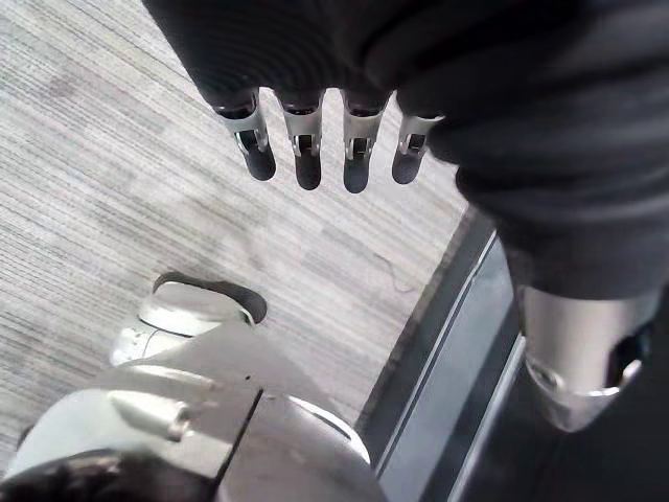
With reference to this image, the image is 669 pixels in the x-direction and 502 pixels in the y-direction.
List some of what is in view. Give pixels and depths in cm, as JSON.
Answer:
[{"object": "floor", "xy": [127, 188], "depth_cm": 49.4}]

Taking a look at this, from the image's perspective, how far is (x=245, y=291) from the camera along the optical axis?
21.60 inches

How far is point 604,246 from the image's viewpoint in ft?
0.20

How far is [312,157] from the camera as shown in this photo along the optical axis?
0.535 ft

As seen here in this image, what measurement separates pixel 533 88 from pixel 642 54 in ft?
0.04

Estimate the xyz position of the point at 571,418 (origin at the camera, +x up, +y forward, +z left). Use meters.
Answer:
(-0.044, 0.088, -0.062)

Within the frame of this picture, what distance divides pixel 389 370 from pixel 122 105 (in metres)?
0.64

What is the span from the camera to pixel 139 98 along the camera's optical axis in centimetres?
49.4

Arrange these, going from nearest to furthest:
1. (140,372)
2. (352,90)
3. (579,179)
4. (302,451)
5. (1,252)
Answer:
(579,179)
(352,90)
(302,451)
(140,372)
(1,252)

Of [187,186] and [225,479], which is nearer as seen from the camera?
[225,479]

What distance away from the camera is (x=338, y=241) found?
0.59m

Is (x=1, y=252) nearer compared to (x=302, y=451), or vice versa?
(x=302, y=451)

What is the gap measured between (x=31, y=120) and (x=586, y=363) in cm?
67.6

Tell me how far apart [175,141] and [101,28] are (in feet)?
0.62

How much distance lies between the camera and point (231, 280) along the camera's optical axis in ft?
1.78

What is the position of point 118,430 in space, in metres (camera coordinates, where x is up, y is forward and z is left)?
(-0.063, 0.119, 0.085)

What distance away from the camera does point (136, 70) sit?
1.613ft

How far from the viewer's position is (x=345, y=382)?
0.61m
